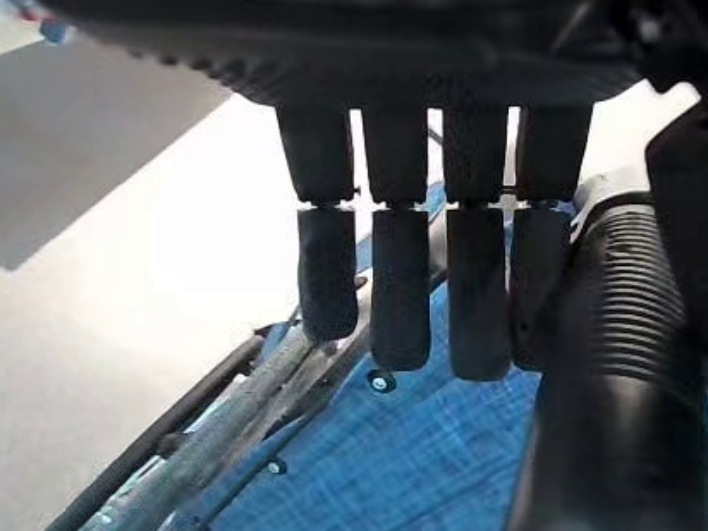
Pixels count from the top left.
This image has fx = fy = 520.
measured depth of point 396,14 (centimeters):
6
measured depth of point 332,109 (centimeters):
9
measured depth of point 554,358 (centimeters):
9
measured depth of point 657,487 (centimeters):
6
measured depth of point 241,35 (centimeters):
7
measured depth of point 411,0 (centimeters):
6
